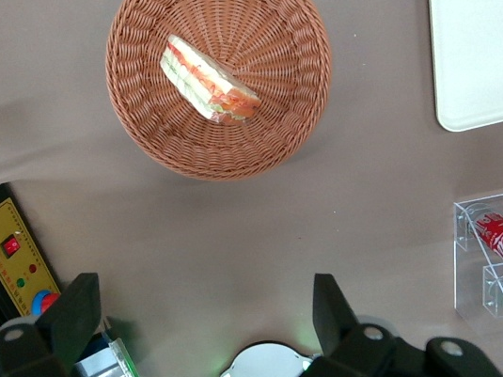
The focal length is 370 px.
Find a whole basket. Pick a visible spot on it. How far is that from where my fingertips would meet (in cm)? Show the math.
Where the fingertips would meet: at (209, 279), depth ~ 16.3 cm
Whole basket: at (225, 0), depth ~ 48.5 cm
Forward = object depth - fingertip depth = 48.5 - 16.3 = 32.2 cm
Right of the fingertips ~ -0.3 cm
Down from the fingertips ~ -26.9 cm
Distance = sqrt(forward**2 + right**2 + down**2) = sqrt(32.2**2 + (-0.3)**2 + (-26.9)**2) = 42.0 cm
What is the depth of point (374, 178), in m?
0.585
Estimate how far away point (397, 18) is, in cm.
50.6
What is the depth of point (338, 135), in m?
0.562
